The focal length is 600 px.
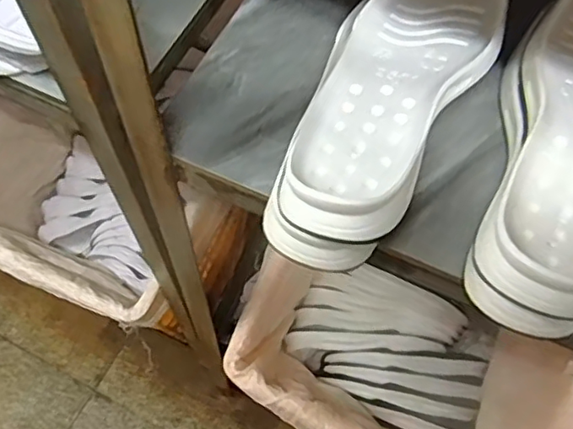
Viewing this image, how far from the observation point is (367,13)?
20.56 inches

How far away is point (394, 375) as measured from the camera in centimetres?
112.1

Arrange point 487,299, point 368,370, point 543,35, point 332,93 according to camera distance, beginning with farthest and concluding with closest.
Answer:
point 368,370 → point 543,35 → point 332,93 → point 487,299

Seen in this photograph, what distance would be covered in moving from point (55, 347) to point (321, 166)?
3.829 ft

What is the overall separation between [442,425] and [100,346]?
79.2 cm

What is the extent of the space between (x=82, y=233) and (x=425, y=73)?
101.5cm

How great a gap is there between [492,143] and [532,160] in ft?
0.261

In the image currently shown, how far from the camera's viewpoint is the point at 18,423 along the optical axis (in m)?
1.297

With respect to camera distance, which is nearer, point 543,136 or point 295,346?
point 543,136

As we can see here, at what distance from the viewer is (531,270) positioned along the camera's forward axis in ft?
1.207

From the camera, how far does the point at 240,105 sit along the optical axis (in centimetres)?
51.3

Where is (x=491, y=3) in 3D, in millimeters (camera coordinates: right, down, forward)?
(174, -179, 530)

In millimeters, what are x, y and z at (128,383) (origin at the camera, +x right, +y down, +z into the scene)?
(-365, 392, 1350)

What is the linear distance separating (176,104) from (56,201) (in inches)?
34.70

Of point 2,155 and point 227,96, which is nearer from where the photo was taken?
point 227,96

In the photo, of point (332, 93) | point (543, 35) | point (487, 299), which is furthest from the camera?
point (543, 35)

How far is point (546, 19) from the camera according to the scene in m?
0.523

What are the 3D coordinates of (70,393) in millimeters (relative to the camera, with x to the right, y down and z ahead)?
(-494, 408, 1327)

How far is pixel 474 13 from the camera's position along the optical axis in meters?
0.528

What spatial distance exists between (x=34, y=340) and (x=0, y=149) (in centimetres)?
46.9

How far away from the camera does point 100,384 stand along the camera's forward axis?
1340 mm

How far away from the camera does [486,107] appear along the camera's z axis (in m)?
0.527

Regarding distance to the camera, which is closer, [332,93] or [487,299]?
[487,299]
